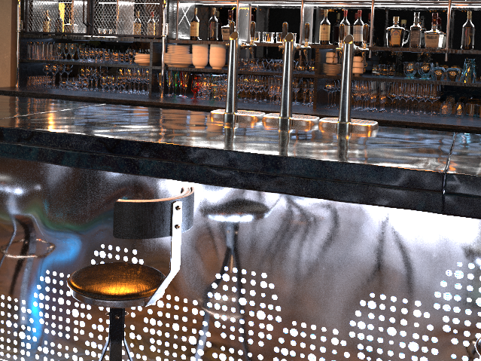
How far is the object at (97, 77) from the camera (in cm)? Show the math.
Edge pixels: (97, 67), (97, 89)
Real size ~ 22.5 cm
Apparent size = 89 - 67 = 22 px
Focal length ~ 670 px
Depth = focal length * real size / apparent size = 670 * 22.5 / 22 = 685.2 cm
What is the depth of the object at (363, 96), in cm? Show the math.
Edge pixels: (363, 80), (363, 109)
Real size ~ 23.3 cm
Apparent size = 109 - 80 = 29 px
Depth = focal length * real size / apparent size = 670 * 23.3 / 29 = 538.3 cm
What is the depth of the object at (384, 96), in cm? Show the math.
Edge pixels: (384, 81), (383, 110)
Real size ~ 23.0 cm
Apparent size = sqrt((384 - 383)**2 + (110 - 81)**2) = 29 px
Depth = focal length * real size / apparent size = 670 * 23.0 / 29 = 531.4 cm
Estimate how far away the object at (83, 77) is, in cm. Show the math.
Edge pixels: (83, 66), (84, 90)
Real size ~ 21.9 cm
Apparent size = sqrt((84 - 83)**2 + (90 - 66)**2) = 24 px
Depth = focal length * real size / apparent size = 670 * 21.9 / 24 = 611.4 cm
